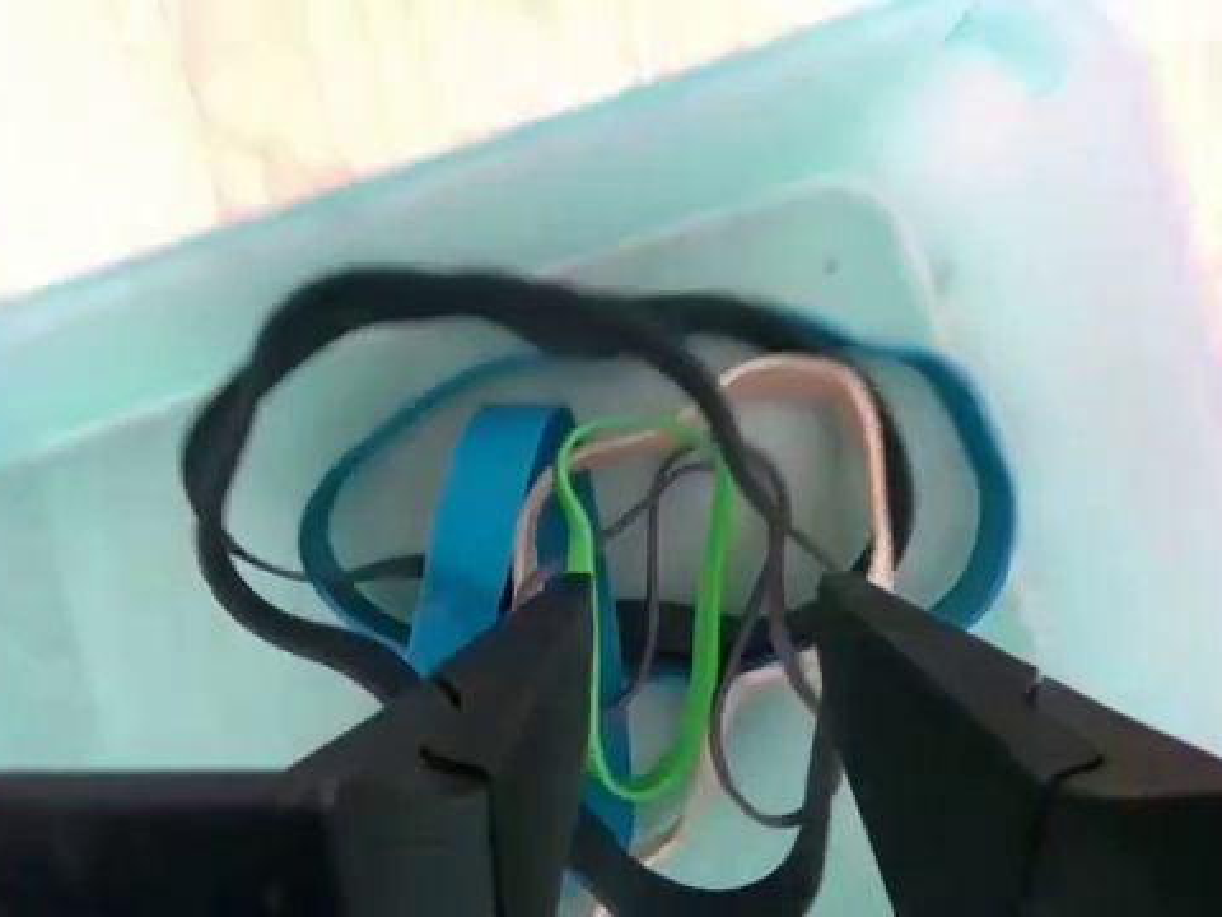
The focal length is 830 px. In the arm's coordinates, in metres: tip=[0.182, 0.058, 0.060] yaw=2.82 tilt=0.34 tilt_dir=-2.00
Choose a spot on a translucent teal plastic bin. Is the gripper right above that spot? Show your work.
Translucent teal plastic bin: pixel (21, 640)
Spot straight below the gripper: (662, 541)
Gap right in the image ≈ -0.134 m
Gap up in the image ≈ -0.021 m
Image right, in the arm's axes = (cos(yaw), sin(yaw)) = (cos(2.82), sin(2.82)) = (-0.949, 0.316)
Image up, in the arm's axes = (-sin(yaw), cos(yaw)) = (-0.316, -0.949)
Move = gap right × image right + gap up × image up = -0.134 × (-0.949, 0.316) + (-0.021) × (-0.316, -0.949) = (0.134, -0.022) m
Target = tip + move = (0.182, 0.058) + (0.134, -0.022) = (0.316, 0.036) m
Length of the move = √(0.134² + (-0.022)²) = 0.136 m
Lined up (within 0.02 m)? 0.136 ≥ 0.02, so no
